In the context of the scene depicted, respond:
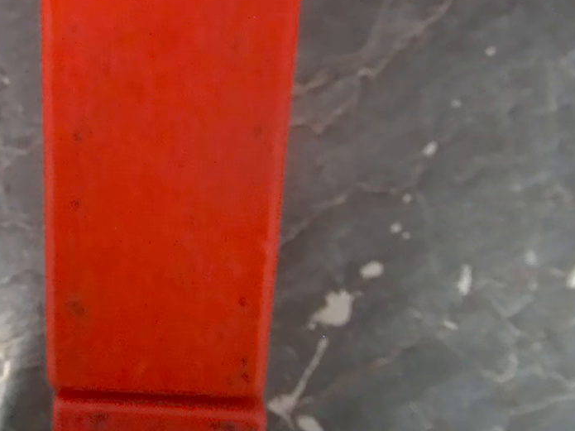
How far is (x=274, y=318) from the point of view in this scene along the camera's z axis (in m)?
0.092

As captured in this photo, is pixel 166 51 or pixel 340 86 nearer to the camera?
pixel 166 51

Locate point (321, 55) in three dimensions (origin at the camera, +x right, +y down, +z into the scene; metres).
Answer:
(0.004, -0.021, 0.081)

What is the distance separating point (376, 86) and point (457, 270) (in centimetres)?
3.0

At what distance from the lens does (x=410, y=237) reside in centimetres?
9.2

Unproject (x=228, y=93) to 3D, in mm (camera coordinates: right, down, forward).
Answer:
(-7, -13, 65)

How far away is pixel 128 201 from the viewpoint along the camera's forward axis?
0.218 ft

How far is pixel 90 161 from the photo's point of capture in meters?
0.064

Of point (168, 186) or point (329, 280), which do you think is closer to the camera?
point (168, 186)

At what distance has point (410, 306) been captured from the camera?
0.314ft

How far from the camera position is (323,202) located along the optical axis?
8.8cm

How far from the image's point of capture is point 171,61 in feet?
0.205

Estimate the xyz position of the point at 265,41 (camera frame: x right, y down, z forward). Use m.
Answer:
(-0.003, -0.019, 0.064)

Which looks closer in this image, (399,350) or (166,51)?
(166,51)

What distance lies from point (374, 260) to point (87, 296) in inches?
1.76

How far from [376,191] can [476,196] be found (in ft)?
0.049

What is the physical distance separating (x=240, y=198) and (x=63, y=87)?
0.082 ft

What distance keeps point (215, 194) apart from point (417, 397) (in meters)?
0.053

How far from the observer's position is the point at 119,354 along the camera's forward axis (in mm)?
72

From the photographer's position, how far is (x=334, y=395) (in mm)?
98

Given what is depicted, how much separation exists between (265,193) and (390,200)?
0.086ft
